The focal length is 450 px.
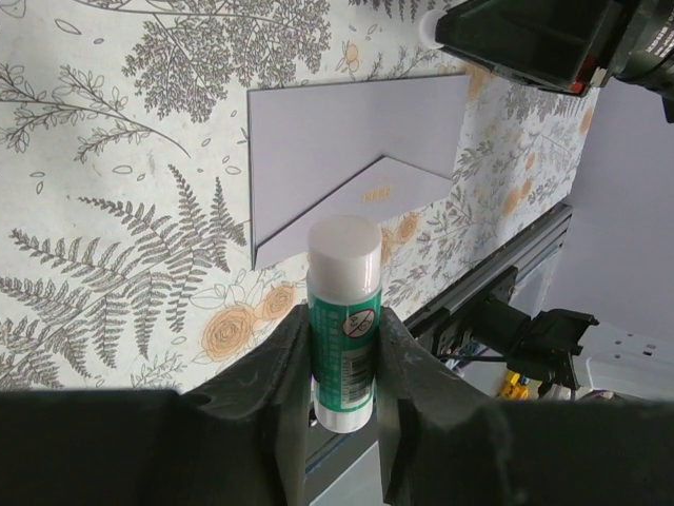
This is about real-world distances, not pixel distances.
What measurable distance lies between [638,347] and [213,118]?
0.468m

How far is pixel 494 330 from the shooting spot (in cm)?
57.3

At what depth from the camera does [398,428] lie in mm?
66

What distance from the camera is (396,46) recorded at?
308 millimetres

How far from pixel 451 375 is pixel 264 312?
0.239 m

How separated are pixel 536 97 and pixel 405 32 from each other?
0.854 feet

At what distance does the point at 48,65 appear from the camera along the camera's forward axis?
0.175 meters

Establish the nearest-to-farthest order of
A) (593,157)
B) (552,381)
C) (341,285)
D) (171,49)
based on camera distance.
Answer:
(341,285) < (171,49) < (552,381) < (593,157)

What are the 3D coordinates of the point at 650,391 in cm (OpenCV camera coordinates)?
(31.0, 13.7, 43.4)

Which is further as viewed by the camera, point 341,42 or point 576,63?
point 341,42

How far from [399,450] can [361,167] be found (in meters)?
0.275

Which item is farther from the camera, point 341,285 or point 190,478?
point 341,285

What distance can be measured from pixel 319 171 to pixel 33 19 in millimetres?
167

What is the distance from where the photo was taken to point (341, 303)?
11.0 centimetres

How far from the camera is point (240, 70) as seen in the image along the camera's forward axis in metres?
0.232

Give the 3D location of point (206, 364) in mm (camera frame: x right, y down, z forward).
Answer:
(-84, 72, 294)

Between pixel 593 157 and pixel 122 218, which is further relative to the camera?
pixel 593 157

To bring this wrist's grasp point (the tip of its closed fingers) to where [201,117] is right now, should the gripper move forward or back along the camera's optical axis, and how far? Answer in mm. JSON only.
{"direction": "forward", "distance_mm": 78}

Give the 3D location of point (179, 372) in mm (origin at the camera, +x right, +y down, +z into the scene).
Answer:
(-97, 74, 281)

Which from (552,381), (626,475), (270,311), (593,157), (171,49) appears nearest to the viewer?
(626,475)

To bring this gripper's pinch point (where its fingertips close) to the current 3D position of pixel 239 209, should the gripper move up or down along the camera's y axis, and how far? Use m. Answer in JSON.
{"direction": "up", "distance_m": 0.046}

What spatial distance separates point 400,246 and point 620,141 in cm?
49.1

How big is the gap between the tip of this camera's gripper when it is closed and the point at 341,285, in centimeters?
4.5

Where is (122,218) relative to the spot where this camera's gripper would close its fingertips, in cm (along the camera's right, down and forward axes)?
(-10.4, -3.7, 6.9)

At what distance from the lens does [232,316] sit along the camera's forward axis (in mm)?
295

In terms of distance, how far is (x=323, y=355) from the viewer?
0.397 feet

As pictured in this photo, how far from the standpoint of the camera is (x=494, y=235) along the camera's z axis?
565mm
